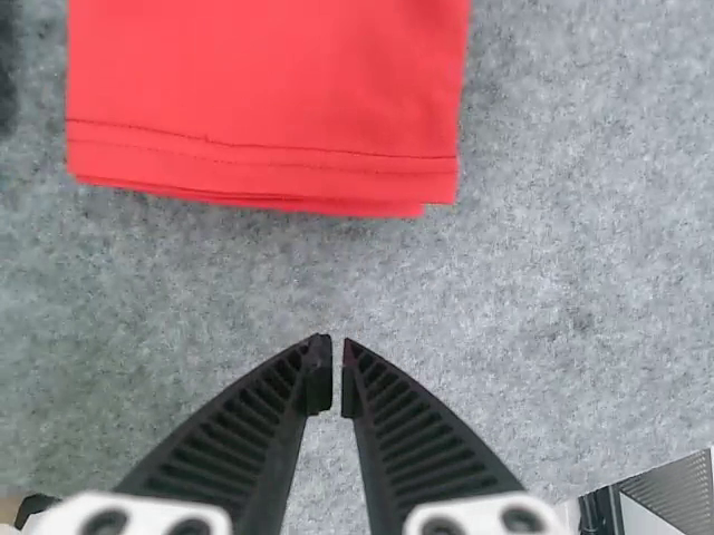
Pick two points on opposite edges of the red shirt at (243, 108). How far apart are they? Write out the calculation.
Physical size ≈ 13.9 cm
Endpoints: (66, 108), (457, 108)
Apparent size = 457 − 66 = 391 px
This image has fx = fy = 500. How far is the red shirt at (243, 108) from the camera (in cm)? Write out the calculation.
Distance = focal length × physical size ÷ apparent size = 500 × 13.9 ÷ 391 = 17.8 cm
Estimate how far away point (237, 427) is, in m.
0.096
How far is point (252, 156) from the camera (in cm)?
18.1
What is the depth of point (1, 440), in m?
0.197
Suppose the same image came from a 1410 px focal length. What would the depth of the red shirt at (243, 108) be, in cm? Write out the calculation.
Distance = focal length × physical size ÷ apparent size = 1410 × 13.9 ÷ 391 = 50.1 cm
